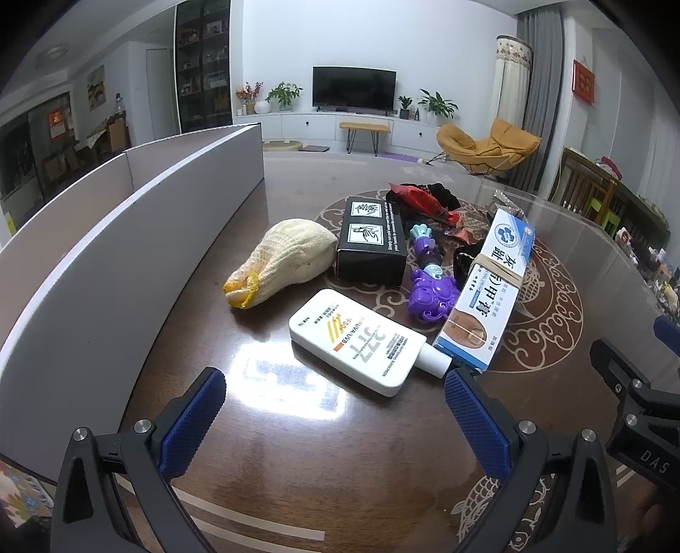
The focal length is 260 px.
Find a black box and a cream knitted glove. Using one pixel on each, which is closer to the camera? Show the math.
Black box: at (372, 240), depth ~ 22.0 cm
Cream knitted glove: at (285, 260), depth ~ 19.5 cm
Depths: 19.5 < 22.0
Answer: cream knitted glove
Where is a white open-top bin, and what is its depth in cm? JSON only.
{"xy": [128, 230], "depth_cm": 12.9}
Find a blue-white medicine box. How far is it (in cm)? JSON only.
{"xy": [489, 289], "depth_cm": 16.8}
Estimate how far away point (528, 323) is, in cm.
20.3
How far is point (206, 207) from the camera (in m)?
0.242
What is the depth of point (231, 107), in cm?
239.4
